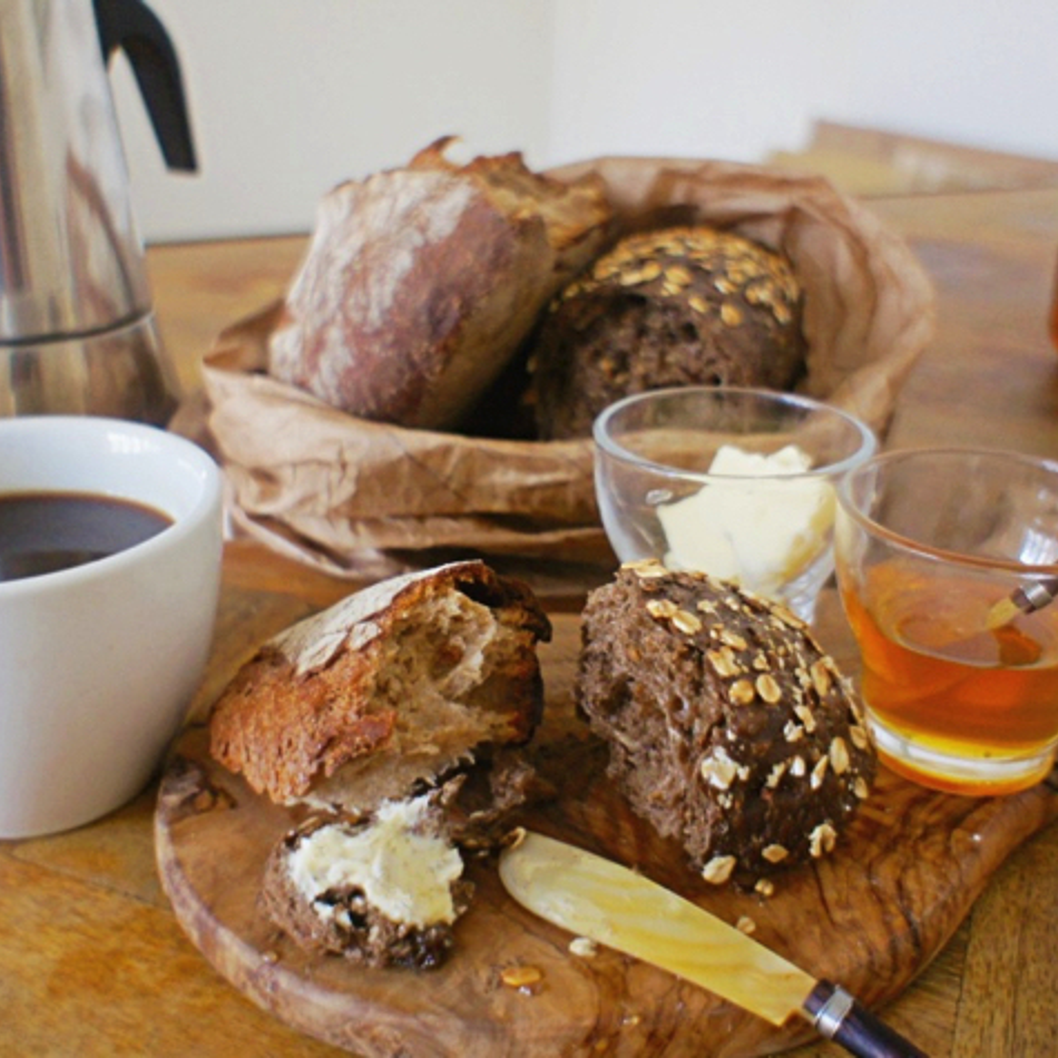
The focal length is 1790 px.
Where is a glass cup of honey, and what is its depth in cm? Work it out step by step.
Pixel: (952, 591)
Edges: (974, 791), (983, 453)
Apparent size = sqrt((983 - 974)**2 + (791 - 453)**2) = 338 px
Physical size ~ 8.8 cm
Depth = focal length * physical size / apparent size = 1790 * 8.8 / 338 = 46.6 cm
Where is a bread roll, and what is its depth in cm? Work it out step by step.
Pixel: (430, 283)
Edges: (283, 381), (595, 181)
Apparent size = sqrt((595 - 283)**2 + (381 - 181)**2) = 371 px
Physical size ~ 11.7 cm
Depth = focal length * physical size / apparent size = 1790 * 11.7 / 371 = 56.5 cm
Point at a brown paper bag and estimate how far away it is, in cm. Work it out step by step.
Pixel: (544, 486)
Edges: (230, 526), (905, 252)
Apparent size = sqrt((905 - 230)**2 + (526 - 252)**2) = 728 px
Physical size ~ 23.3 cm
Depth = focal length * physical size / apparent size = 1790 * 23.3 / 728 = 57.3 cm
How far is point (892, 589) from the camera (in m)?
0.471
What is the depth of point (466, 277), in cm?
55.2
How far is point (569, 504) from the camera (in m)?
0.550
